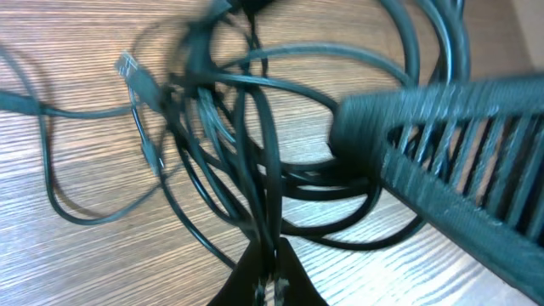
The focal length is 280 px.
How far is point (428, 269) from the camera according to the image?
0.337 m

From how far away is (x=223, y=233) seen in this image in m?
0.227

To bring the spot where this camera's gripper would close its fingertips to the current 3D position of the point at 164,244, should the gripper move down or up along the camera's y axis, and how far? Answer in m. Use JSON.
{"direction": "down", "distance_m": 0.034}

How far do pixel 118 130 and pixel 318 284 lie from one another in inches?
8.63

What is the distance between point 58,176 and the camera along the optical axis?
182 millimetres

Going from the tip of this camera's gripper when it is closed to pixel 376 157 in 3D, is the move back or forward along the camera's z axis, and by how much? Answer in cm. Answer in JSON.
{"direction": "back", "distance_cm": 2.1}

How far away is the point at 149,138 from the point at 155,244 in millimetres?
80

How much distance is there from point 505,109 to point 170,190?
8.04 inches

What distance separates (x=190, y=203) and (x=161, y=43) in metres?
0.135

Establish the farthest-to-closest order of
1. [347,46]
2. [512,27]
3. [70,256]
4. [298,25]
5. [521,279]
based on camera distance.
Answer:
1. [512,27]
2. [347,46]
3. [298,25]
4. [70,256]
5. [521,279]

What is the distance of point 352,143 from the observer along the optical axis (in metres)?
0.077

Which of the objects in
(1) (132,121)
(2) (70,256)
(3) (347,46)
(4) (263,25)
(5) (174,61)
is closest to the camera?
(2) (70,256)

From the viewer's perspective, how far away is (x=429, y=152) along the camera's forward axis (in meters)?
0.071

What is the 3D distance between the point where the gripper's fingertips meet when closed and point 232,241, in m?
0.143

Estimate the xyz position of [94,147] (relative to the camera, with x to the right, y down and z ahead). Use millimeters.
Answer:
(-126, -5, 194)

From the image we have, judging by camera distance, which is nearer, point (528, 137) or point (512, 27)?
point (528, 137)

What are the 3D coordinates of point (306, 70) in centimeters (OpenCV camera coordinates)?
(3.6, -9.0, 29.7)

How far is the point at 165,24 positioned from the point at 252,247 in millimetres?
222

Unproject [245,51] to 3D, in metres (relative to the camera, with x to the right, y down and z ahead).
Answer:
(-0.026, -0.099, 0.266)

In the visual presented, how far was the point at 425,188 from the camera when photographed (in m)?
0.070

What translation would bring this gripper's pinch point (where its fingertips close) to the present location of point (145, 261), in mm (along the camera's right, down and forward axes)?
(-90, 44, 102)

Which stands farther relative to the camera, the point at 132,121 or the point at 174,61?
the point at 174,61

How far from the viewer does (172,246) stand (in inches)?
8.15

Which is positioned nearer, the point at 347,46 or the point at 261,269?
the point at 261,269

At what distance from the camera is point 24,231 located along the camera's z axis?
0.169 meters

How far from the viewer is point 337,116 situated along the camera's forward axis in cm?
7.9

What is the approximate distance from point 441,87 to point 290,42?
0.247 metres
